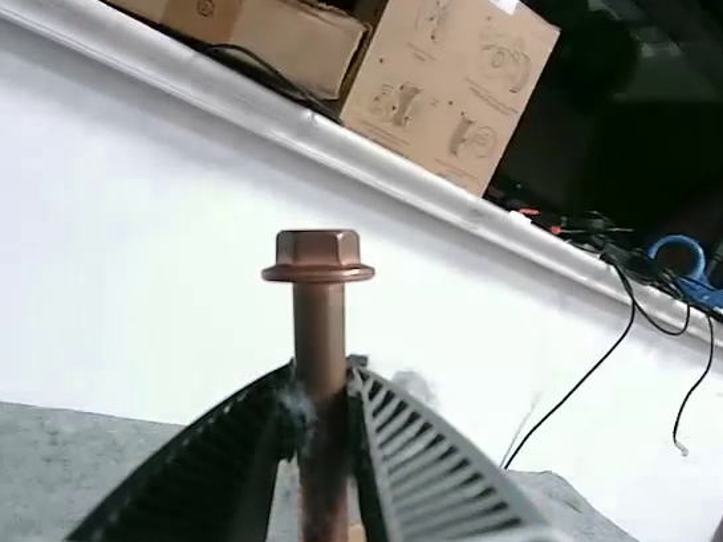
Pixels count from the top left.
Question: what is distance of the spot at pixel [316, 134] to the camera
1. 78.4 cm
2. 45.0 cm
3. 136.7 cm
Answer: 2

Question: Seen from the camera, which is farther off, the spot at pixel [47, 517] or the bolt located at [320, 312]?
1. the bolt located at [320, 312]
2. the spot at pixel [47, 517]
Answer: 2

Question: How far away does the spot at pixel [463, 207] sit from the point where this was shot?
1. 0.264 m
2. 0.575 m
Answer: 2

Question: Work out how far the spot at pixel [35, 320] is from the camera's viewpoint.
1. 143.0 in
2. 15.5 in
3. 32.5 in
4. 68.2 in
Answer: 2

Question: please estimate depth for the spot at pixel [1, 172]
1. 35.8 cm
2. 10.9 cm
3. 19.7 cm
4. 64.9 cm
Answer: 1

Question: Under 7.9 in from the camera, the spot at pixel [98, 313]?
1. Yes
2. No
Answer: 2

